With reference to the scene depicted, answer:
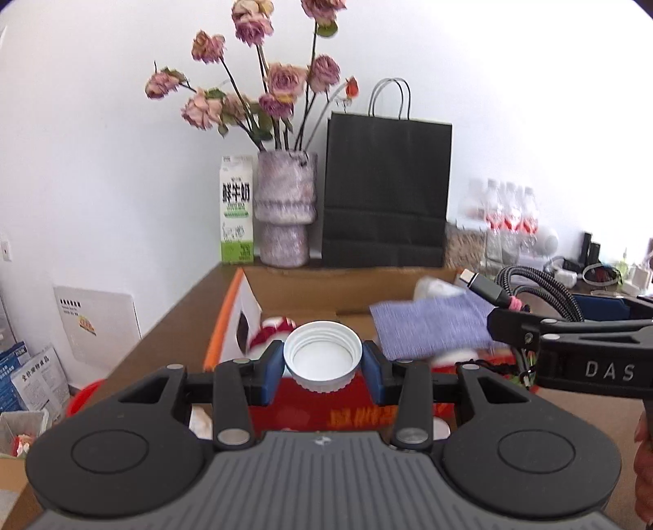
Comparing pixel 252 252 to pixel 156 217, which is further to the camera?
pixel 156 217

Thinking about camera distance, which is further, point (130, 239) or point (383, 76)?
point (130, 239)

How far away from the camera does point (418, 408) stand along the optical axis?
70 millimetres

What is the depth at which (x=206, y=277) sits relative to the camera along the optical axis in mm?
559

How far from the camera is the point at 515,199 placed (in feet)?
2.137

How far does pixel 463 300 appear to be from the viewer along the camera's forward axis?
0.333 m

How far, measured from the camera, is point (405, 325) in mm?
302

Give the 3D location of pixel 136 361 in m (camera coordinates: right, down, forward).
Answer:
(-0.218, 0.102, 0.295)

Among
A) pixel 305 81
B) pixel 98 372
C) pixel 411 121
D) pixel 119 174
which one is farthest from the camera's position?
pixel 98 372

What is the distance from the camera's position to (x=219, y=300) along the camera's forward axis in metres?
0.469

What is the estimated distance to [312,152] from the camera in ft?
2.121

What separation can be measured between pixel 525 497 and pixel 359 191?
594 millimetres

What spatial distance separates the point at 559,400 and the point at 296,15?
0.891 m

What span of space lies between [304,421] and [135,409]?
174 mm

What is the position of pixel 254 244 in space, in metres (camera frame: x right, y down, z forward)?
(-0.158, -0.064, 0.679)

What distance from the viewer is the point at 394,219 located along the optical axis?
23.75 inches

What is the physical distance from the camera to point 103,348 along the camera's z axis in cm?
87.3

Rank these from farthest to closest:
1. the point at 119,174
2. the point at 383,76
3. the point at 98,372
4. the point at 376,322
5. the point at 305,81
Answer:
the point at 98,372 → the point at 119,174 → the point at 383,76 → the point at 305,81 → the point at 376,322

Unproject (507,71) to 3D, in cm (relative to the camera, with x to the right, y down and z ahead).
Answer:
(48.4, -53.2, 56.4)

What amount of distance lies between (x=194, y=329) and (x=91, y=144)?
2.447 feet

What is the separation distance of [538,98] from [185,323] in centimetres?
97.5

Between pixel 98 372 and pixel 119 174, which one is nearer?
pixel 119 174

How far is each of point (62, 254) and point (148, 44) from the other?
0.740m
